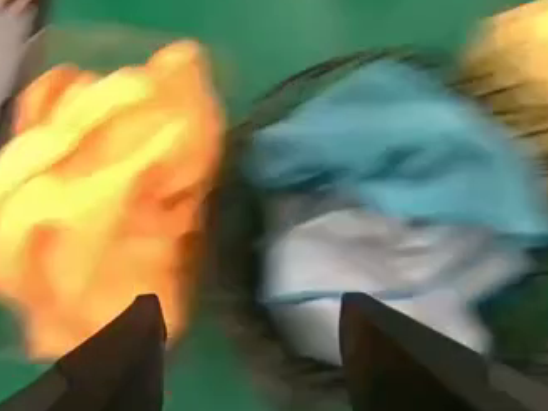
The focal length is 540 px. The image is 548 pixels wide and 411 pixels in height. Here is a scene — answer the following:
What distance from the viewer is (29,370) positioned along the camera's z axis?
0.419 m

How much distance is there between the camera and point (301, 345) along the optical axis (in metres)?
0.420

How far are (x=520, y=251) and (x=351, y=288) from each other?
12.4cm

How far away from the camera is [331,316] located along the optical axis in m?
0.386

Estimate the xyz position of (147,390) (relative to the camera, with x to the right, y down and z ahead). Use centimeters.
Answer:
(-2.2, 3.2, 8.9)

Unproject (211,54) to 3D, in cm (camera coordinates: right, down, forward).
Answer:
(-6.3, -14.7, 53.3)

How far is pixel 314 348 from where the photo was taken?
41.3 cm

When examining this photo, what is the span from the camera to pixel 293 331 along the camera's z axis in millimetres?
417

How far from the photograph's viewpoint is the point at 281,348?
421 mm

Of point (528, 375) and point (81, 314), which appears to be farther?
point (528, 375)

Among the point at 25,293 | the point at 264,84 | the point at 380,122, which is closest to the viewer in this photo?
the point at 25,293

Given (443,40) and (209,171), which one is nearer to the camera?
(209,171)

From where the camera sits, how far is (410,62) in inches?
17.67

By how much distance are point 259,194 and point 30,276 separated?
0.195 metres

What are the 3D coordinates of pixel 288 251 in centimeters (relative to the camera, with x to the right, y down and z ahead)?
(0.9, 3.4, 39.8)

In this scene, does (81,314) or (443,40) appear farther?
(443,40)

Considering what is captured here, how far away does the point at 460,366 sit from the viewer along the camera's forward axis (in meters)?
0.076

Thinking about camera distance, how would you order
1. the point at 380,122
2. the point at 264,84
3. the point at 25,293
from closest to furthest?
the point at 25,293 < the point at 380,122 < the point at 264,84

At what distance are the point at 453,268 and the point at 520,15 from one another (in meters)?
0.226

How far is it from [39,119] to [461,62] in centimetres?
40.0

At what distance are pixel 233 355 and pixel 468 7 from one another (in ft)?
1.373

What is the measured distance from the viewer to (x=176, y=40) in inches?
21.01

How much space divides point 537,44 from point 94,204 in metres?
0.367
